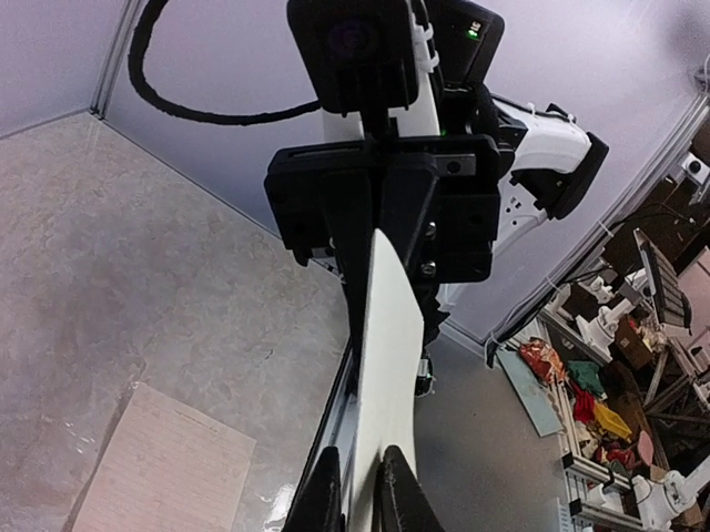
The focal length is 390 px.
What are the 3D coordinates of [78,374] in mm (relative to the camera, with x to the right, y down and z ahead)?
(-292, 113, 329)

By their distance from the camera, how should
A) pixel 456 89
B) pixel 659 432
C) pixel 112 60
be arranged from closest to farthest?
pixel 456 89, pixel 112 60, pixel 659 432

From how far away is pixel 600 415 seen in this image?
7.221ft

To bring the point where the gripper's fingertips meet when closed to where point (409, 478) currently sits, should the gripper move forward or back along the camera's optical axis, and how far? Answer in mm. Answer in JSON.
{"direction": "back", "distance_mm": 19}

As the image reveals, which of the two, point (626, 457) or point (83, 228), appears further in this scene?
point (626, 457)

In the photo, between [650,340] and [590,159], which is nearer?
[590,159]

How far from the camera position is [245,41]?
61.5cm

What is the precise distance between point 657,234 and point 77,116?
3.794 feet

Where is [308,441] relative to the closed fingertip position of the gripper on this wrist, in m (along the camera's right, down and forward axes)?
(-0.058, 0.159, 0.342)

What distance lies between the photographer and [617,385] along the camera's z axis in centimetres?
274.8

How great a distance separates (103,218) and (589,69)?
2.662 feet

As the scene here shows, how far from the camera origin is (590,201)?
24.76 inches

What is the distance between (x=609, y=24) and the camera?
474mm

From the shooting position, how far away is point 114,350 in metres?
0.377

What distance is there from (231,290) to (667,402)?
368.6 centimetres

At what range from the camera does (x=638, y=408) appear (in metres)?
2.577

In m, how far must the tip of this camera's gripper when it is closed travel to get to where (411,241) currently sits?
0.072

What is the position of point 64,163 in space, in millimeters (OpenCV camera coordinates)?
(-492, -174, 519)

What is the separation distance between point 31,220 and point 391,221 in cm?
54.2

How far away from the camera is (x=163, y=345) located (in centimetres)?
42.2

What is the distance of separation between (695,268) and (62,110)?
4878mm

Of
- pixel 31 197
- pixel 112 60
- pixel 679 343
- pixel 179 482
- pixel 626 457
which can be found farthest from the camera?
pixel 679 343

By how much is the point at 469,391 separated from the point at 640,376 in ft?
10.580

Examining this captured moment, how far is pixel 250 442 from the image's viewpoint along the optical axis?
378mm

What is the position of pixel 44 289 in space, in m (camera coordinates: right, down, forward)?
(-0.372, 0.028, 0.365)

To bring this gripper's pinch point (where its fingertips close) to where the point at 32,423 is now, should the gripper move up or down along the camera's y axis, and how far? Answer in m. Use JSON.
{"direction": "down", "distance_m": 0.099}

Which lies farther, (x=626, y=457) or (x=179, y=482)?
(x=626, y=457)
